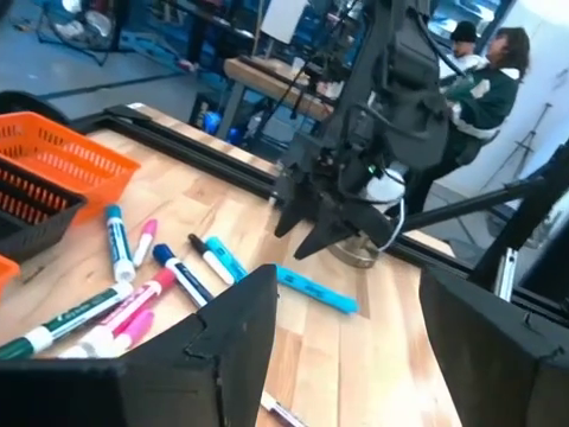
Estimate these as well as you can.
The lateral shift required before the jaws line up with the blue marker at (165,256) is 7 in to the left.
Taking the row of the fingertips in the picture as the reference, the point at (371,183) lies above it.
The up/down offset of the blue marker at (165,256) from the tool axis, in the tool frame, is 5 in down.
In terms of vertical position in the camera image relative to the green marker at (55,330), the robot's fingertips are further up.
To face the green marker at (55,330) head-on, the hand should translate 8 in to the left and 5 in down.
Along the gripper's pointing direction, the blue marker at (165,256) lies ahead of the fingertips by 11 in.
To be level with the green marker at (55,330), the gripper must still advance 6 in.
